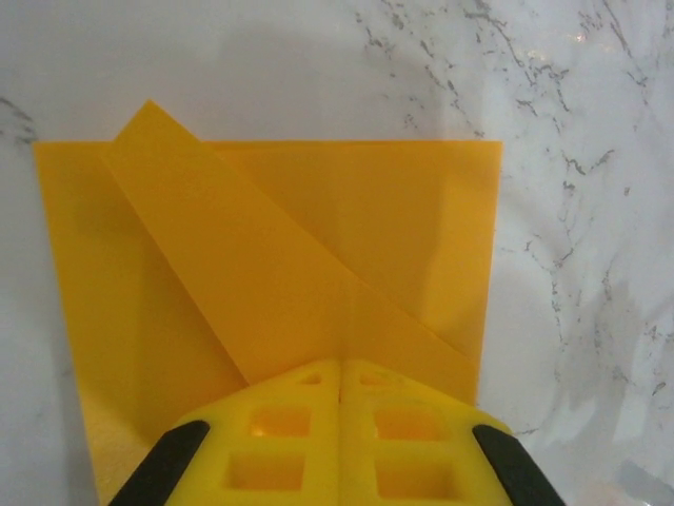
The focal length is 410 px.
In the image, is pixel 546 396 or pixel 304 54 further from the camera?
pixel 546 396

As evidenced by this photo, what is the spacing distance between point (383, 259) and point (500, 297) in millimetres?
49

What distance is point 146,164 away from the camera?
63mm

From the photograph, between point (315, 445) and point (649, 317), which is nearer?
point (315, 445)

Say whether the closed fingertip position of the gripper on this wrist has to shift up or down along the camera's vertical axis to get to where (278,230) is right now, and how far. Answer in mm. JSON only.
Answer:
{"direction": "up", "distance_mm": 34}

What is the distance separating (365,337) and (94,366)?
0.05 m

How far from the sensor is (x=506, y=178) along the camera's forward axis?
11.1 cm

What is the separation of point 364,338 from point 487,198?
49mm

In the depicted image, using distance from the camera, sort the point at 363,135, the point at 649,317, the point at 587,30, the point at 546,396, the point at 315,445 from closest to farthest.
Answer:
the point at 315,445
the point at 363,135
the point at 587,30
the point at 546,396
the point at 649,317

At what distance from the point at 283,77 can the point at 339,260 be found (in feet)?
0.12

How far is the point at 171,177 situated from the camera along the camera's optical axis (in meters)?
0.07

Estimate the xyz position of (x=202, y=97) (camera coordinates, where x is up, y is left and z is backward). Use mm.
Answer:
(25, 21, -66)

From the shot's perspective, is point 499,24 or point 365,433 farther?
point 499,24

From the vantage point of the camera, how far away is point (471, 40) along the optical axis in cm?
9.4

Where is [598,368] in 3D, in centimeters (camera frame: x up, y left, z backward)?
(-4.8, -10.8, -16.7)

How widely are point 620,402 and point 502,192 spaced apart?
0.14 meters

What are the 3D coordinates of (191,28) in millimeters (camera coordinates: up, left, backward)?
(34, 22, -63)

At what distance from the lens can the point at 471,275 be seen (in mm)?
111

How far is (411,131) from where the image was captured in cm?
9.0

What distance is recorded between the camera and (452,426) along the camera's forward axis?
6.3 centimetres

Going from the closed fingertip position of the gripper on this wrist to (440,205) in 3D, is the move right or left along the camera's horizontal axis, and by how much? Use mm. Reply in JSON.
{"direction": "right", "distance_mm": 24}

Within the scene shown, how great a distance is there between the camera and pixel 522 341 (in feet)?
0.43

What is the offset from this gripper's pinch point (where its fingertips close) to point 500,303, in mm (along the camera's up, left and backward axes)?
(14, -48, -26)

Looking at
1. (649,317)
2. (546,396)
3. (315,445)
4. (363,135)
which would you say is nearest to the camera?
(315,445)

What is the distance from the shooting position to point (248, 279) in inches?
2.98

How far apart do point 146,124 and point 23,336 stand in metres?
0.04

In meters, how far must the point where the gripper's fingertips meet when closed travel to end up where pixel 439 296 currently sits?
0.03
